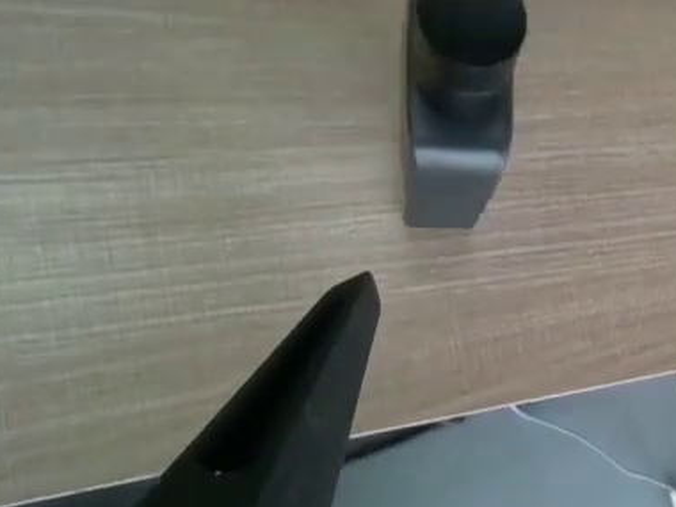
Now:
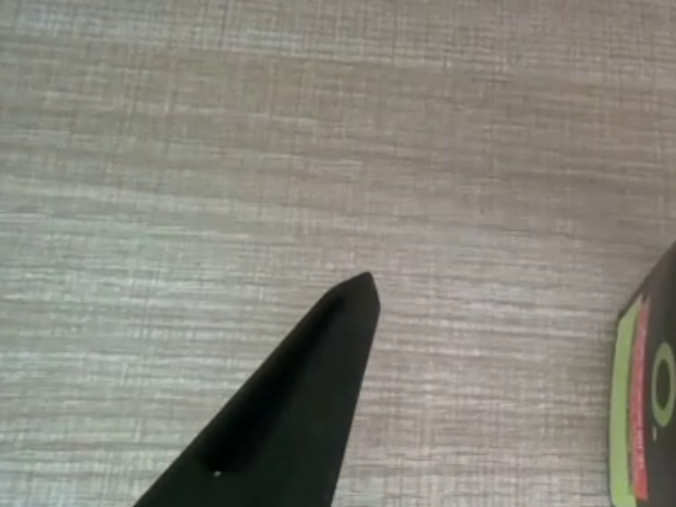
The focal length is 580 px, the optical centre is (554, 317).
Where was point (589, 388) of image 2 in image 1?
[376, 112]
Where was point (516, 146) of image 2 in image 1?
out of view
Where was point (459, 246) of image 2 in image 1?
[277, 30]
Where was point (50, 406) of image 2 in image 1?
[32, 144]
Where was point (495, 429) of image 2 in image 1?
[321, 139]
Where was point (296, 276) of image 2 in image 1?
[173, 56]
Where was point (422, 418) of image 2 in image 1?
[274, 136]
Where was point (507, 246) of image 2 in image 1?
[309, 28]
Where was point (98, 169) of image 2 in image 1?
out of view
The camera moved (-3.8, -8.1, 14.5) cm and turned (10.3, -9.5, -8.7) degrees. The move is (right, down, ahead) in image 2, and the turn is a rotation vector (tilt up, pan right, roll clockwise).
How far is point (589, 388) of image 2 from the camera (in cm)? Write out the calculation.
Match in image 1: (376, 112)
Lens distortion: small
Without the rotation = (376, 112) rotated by (-10.3, 9.5, 8.7) degrees = (505, 212)
Shift in y = 212 - 388 = -176 px
Pixels from centre = 212 - 317 = -105 px
Depth = (focal length * move down - pixels from centre * move ahead) / shift = (580 * (-8.1) - (-105) * 14.5) / (-176) = (-4698 - (-1522.5)) / (-176) = -3175.5 / (-176) = 18.0 cm
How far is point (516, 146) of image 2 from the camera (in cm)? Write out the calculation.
Match in image 1: out of view, so can't triangulate
Depth ~ 18.9 cm
